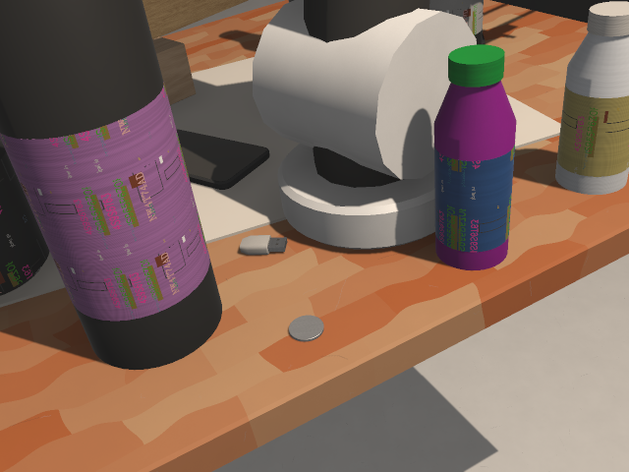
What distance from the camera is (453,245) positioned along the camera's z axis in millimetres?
415

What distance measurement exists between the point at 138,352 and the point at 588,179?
1.091 feet

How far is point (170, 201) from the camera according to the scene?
338 mm

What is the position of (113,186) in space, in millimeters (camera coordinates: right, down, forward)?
(-99, -25, 311)

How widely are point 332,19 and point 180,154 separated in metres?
0.13

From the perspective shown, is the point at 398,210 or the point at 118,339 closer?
the point at 118,339

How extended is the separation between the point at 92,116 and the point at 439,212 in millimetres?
223

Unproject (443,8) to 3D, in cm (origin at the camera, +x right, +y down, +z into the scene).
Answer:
(12.6, -22.3, 63.6)

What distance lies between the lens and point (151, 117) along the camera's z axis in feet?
1.03

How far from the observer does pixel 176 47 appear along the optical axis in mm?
690

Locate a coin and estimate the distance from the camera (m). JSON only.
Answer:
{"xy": [306, 328], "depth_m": 0.390}

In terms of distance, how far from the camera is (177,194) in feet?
1.12

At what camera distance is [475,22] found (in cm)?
64.7

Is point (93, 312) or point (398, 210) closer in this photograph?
point (93, 312)

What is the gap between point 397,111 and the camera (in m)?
0.39

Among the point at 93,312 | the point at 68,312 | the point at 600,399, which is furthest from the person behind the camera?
the point at 600,399

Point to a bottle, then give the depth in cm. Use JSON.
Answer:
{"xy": [602, 101], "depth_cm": 43.4}

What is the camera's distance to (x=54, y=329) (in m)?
0.42

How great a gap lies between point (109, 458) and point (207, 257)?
127 millimetres
